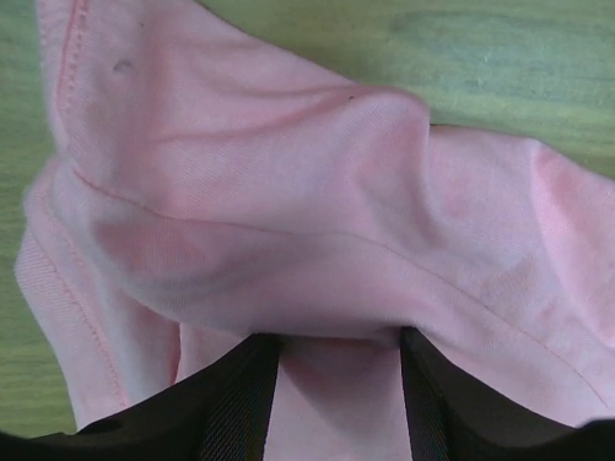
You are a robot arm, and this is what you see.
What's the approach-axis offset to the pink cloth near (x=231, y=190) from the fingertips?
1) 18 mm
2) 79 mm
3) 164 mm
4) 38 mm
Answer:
1) 18 mm
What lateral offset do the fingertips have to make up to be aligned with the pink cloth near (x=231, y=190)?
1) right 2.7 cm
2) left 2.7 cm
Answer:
2) left 2.7 cm
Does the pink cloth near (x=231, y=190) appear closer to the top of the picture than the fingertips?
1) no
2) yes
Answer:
2) yes
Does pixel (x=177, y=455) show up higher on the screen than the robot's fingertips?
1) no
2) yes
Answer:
1) no
